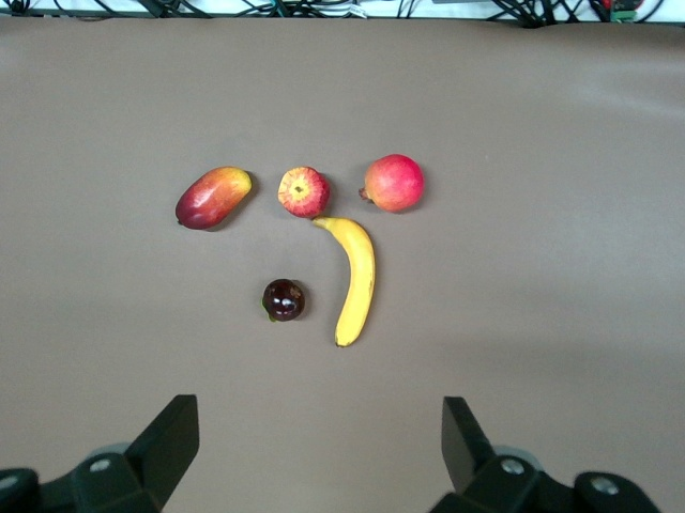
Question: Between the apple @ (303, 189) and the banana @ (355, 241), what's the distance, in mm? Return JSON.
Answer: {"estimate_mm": 100}

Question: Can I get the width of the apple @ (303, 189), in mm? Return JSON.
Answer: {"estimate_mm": 66}

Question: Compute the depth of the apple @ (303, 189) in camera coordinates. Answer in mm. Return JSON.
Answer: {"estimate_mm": 552}

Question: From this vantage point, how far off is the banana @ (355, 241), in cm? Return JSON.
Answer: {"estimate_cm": 57.5}

